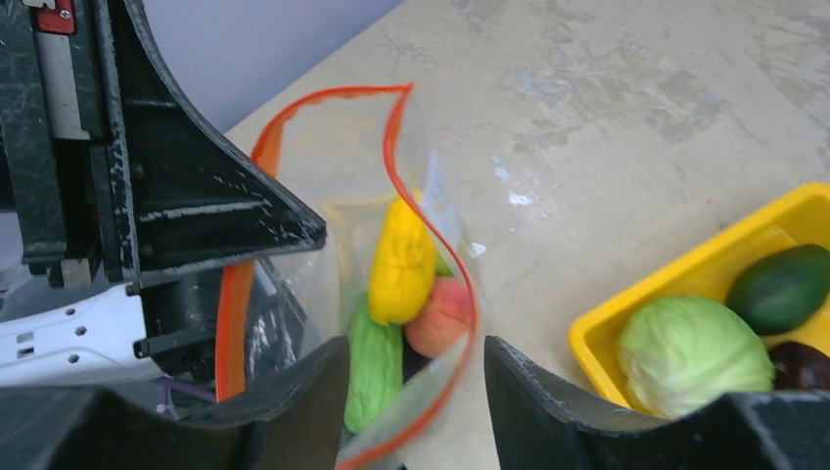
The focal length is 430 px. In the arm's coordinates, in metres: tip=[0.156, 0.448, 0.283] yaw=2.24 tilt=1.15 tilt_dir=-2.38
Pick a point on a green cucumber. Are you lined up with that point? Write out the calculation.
Green cucumber: pixel (376, 340)
Where the gripper would land if it went straight down: (474, 393)
Error right in the picture ≈ -0.058 m
Error up in the picture ≈ 0.030 m
Picture right, in the arm's axes = (cos(yaw), sin(yaw)) = (cos(2.24), sin(2.24)) = (-0.620, 0.784)
Picture up, in the arm's axes = (-sin(yaw), cos(yaw)) = (-0.784, -0.620)
Move = error right × picture right + error up × picture up = -0.058 × (-0.620, 0.784) + 0.030 × (-0.784, -0.620) = (0.012, -0.064) m
Target = tip + move = (0.156, 0.448) + (0.012, -0.064) = (0.168, 0.384) m
Distance to move = √(0.012² + (-0.064)²) = 0.065 m
Lined up (within 0.02 m)? 0.065 ≥ 0.02, so no
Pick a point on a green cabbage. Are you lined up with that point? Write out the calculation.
Green cabbage: pixel (693, 356)
Where the gripper would land if it went straight down: (474, 393)
Error right in the picture ≈ 0.158 m
Error up in the picture ≈ 0.014 m
Picture right, in the arm's axes = (cos(yaw), sin(yaw)) = (cos(2.24), sin(2.24)) = (-0.620, 0.784)
Picture up, in the arm's axes = (-sin(yaw), cos(yaw)) = (-0.784, -0.620)
Move = error right × picture right + error up × picture up = 0.158 × (-0.620, 0.784) + 0.014 × (-0.784, -0.620) = (-0.109, 0.115) m
Target = tip + move = (0.156, 0.448) + (-0.109, 0.115) = (0.047, 0.563) m
Distance to move = √((-0.109)² + 0.115²) = 0.158 m
Lined up (within 0.02 m)? 0.158 ≥ 0.02, so no
